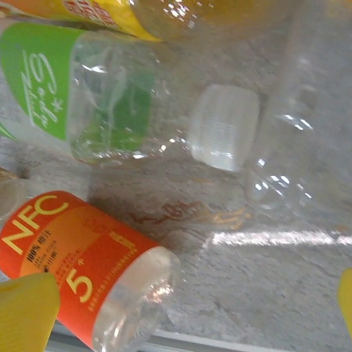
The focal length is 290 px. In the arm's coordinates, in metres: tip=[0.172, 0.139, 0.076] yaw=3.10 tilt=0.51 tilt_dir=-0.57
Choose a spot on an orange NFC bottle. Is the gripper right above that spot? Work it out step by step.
Orange NFC bottle: pixel (77, 264)
Going straight down, the gripper lands at: (251, 221)
Offset right in the picture ≈ -0.066 m
Offset up in the picture ≈ -0.011 m
Picture right, in the arm's axes = (cos(yaw), sin(yaw)) = (cos(3.10), sin(3.10)) = (-0.999, 0.042)
Picture up, in the arm's axes = (-sin(yaw), cos(yaw)) = (-0.042, -0.999)
Move = offset right * picture right + offset up * picture up = -0.066 * (-0.999, 0.042) + (-0.011) * (-0.042, -0.999) = (0.066, 0.008) m
Goal = tip + move = (0.172, 0.139) + (0.066, 0.008) = (0.238, 0.147) m
Distance to move = sqrt(0.066^2 + 0.008^2) = 0.066 m
Lined up (within 0.02 m)? 0.066 >= 0.02, so no
